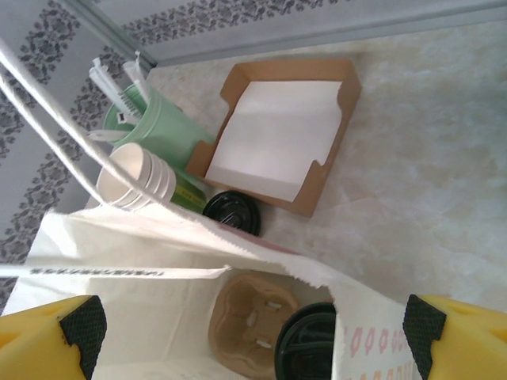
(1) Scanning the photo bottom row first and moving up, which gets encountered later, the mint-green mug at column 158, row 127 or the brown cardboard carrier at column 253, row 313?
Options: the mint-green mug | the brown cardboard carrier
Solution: the mint-green mug
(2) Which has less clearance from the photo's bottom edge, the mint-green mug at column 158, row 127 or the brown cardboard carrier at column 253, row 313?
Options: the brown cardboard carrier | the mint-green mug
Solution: the brown cardboard carrier
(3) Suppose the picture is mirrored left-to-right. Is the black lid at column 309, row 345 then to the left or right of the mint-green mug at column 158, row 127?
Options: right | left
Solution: left
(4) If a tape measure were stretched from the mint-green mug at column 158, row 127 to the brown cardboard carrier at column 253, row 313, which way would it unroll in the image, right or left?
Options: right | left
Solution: right
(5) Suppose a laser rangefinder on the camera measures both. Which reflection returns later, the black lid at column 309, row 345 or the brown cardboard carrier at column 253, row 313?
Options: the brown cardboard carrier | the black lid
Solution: the brown cardboard carrier
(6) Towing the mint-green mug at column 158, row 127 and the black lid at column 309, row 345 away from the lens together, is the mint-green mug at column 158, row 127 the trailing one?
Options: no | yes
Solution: no
